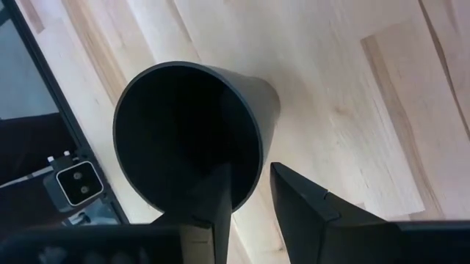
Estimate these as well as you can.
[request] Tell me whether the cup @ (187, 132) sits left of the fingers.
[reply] Yes
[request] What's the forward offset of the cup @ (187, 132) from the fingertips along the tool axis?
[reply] 7.8 cm
